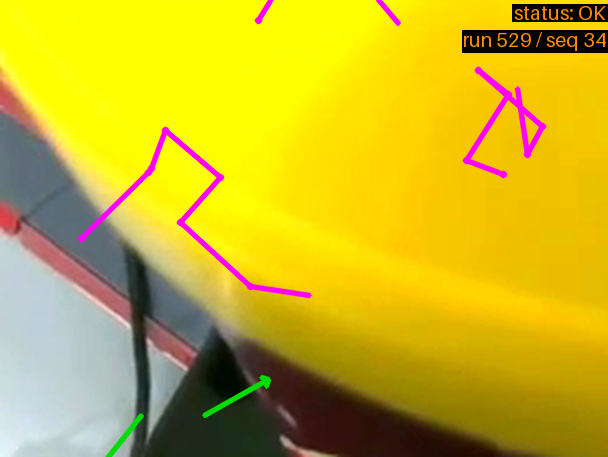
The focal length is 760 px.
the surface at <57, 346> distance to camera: 1.31 m
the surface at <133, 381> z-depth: 1.27 m
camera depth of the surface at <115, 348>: 1.30 m
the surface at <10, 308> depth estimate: 1.34 m
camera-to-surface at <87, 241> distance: 1.26 m
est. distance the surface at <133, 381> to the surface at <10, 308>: 0.25 m
